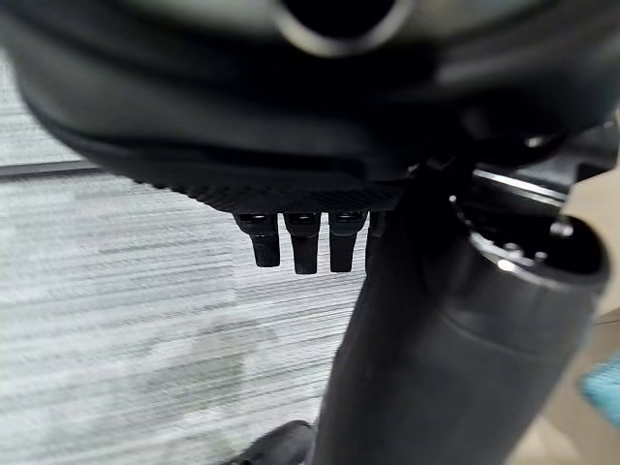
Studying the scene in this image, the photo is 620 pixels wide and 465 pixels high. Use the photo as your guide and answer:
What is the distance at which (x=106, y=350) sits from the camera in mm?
521

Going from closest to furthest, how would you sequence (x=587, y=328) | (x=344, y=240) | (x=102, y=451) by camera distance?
(x=587, y=328) → (x=344, y=240) → (x=102, y=451)

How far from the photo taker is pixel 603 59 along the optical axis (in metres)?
0.041

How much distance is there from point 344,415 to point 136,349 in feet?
1.936

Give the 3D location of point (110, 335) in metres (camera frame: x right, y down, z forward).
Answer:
(-0.382, 0.164, 0.525)

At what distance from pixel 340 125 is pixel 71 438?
2.331 ft

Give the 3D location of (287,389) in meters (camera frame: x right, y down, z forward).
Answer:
(-0.073, 0.285, 0.574)

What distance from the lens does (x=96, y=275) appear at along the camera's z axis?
1.760 ft

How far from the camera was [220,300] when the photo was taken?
22.28 inches

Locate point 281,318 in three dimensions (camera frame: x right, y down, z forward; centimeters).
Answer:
(-8.5, 14.8, 58.4)

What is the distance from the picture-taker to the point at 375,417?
65 millimetres

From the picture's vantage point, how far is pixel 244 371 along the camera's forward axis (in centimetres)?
56.2

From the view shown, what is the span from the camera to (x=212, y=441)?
0.533m

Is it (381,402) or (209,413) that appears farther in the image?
(209,413)

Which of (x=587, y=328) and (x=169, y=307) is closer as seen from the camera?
(x=587, y=328)

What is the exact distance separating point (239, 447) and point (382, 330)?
61.9 cm

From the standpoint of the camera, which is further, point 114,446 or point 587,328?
point 114,446

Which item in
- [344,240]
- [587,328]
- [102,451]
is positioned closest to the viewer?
[587,328]

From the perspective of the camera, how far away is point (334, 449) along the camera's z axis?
0.078m

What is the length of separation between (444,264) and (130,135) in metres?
0.060

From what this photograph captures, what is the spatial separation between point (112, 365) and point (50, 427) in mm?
135

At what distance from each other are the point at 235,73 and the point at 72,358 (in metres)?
0.670

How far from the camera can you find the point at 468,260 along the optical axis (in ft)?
0.155
